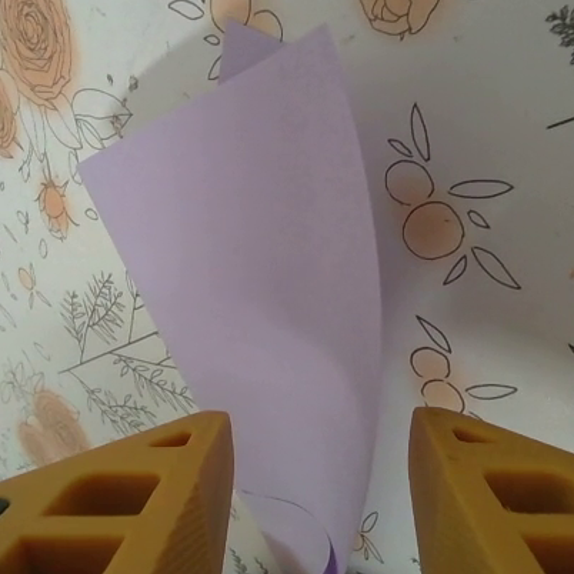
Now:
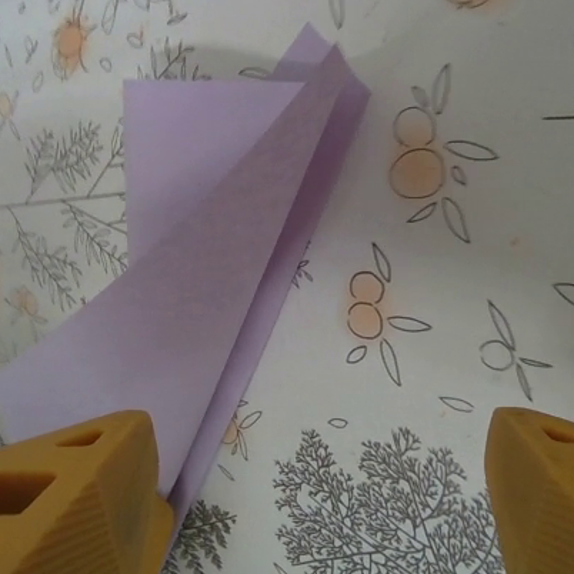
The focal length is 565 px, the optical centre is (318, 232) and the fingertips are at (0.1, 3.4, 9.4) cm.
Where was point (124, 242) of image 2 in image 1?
[178, 376]
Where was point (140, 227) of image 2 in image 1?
[180, 348]
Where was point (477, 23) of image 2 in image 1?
[429, 47]
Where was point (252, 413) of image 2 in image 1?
[368, 515]
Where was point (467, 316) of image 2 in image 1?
[553, 367]
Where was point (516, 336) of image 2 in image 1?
out of view
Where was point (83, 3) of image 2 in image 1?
[48, 163]
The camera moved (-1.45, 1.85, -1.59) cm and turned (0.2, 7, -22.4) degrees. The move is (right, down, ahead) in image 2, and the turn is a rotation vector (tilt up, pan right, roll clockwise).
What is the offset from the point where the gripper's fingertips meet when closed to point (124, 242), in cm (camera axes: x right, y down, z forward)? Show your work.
Same point in image 1: (178, 376)
Lens distortion: small
With the camera's turn undone = (178, 376) rotated by (-0.2, -7, 22.4) degrees = (56, 304)
Parallax in x = 56 - 124 = -68 px
Pixels from centre = 56 - 318 = -262 px
Depth = (focal length · move right - pixels from centre · move ahead) / parallax = (565 · (-1.45) - (-262) · (-1.59)) / (-68) = (-819.25 - 416.58) / (-68) = -1235.83 / (-68) = 18.2 cm
Right of the camera = (x - centre x) · depth / focal length = (124 - 318) · 18.2 / 565 = -6.2 cm
Down from the camera = (y - centre y) · depth / focal length = (242 - 232) · 18.2 / 565 = 0.3 cm
Offset = (right, down, depth) - fingertips = (-6.2, 0.3, 18.2) - (0.1, 3.4, 9.4) = (-6.3, -3.1, 8.8) cm
Would closing now pinch that exact spot? no
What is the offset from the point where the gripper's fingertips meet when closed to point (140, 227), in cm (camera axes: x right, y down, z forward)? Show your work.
Same point in image 1: (180, 348)
Lens distortion: small
With the camera's turn undone = (180, 348) rotated by (-0.2, -7, 22.4) degrees = (69, 277)
Parallax in x = 69 - 140 = -71 px
Pixels from centre = 69 - 318 = -249 px
Depth = (focal length · move right - pixels from centre · move ahead) / parallax = (565 · (-1.45) - (-249) · (-1.59)) / (-71) = (-819.25 - 395.91) / (-71) = -1215.16 / (-71) = 17.1 cm
Right of the camera = (x - centre x) · depth / focal length = (140 - 318) · 17.1 / 565 = -5.4 cm
Down from the camera = (y - centre y) · depth / focal length = (227 - 232) · 17.1 / 565 = -0.2 cm
Offset = (right, down, depth) - fingertips = (-5.4, -0.2, 17.1) - (0.1, 3.4, 9.4) = (-5.5, -3.6, 7.7) cm
Would closing now pinch that exact spot? no
